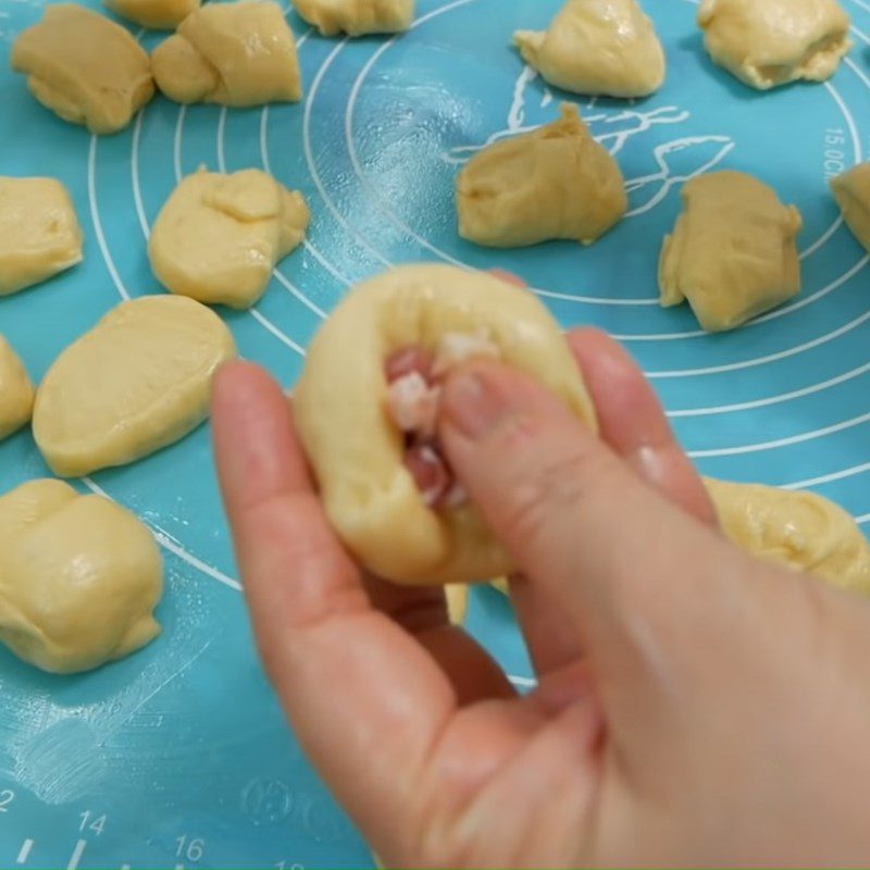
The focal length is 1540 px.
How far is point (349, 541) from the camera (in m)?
0.258
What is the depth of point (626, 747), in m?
0.221
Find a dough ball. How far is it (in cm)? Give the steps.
Location: (380, 444)
Edges: (371, 570), (451, 268)
Size in pixels = √((451 − 371)² + (570 − 268)²) = 312 px
Real size ≈ 5.3 cm
Depth = focal length × real size / size in pixels = 1540 × 5.3 / 312 = 26.2 cm
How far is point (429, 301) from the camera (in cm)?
26.4
